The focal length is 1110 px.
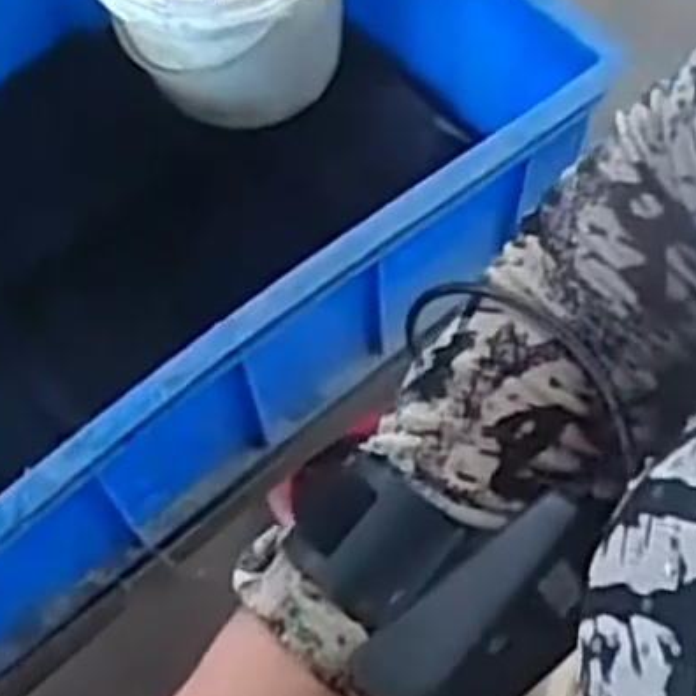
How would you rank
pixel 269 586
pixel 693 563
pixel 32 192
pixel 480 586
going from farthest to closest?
pixel 32 192 > pixel 269 586 > pixel 480 586 > pixel 693 563

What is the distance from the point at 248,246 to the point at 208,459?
0.230 m

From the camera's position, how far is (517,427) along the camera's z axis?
0.303 meters

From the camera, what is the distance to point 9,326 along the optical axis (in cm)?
71.2

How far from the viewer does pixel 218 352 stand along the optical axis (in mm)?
526

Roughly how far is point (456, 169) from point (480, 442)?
0.935 feet

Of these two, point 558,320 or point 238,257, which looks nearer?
point 558,320

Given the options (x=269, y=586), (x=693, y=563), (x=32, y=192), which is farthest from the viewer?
(x=32, y=192)

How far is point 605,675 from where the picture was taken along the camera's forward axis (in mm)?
206

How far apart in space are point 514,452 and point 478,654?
60 millimetres

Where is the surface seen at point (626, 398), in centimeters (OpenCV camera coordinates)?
(7.6, 1.3, 30.6)

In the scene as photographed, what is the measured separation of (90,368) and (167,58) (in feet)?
0.680

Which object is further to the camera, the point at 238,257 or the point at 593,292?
the point at 238,257

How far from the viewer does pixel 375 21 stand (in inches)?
29.17

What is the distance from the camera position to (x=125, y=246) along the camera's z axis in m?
0.767

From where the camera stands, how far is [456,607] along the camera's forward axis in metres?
0.277

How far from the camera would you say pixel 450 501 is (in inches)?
11.91

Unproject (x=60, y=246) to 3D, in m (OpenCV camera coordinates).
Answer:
(-0.193, -0.068, 0.742)

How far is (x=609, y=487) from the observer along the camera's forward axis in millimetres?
312

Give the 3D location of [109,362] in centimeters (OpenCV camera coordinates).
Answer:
(-15.9, 1.0, 74.0)

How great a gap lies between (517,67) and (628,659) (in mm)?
581

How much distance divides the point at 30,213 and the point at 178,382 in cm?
27.6

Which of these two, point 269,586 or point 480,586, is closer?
point 480,586
